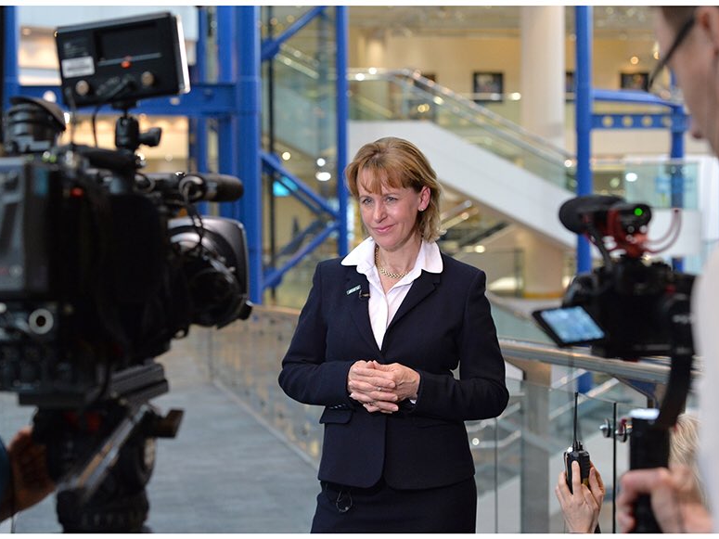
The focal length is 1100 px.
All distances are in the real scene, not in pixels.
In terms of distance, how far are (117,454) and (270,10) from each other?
1349cm

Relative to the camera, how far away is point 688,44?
1010mm

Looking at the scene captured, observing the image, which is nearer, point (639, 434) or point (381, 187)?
point (639, 434)

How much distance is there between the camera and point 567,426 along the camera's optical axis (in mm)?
3988

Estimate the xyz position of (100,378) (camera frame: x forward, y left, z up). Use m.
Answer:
(1.26, 0.30, -0.13)

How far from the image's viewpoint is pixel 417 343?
2.48 metres

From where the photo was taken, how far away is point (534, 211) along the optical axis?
53.9ft

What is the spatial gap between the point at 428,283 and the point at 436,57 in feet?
84.2

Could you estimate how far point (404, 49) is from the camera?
2733 cm

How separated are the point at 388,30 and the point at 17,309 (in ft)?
85.0

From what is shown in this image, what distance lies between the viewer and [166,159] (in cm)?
1684

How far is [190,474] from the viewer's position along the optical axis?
297cm

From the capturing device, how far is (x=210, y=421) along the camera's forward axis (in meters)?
3.49

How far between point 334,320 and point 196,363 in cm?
34

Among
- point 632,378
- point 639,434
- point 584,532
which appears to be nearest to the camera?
point 639,434

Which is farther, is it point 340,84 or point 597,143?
point 597,143

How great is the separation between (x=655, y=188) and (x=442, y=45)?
25832mm

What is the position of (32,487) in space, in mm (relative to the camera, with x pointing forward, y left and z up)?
(1471, 438, -293)

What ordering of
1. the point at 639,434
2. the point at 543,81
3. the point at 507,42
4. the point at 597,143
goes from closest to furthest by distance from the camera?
the point at 639,434 < the point at 543,81 < the point at 597,143 < the point at 507,42

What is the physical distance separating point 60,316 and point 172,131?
50.0ft

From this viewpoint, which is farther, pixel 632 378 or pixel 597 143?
pixel 597 143

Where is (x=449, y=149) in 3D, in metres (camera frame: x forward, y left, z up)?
(16.30, -1.34, 1.78)

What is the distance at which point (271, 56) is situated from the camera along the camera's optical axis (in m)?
13.2
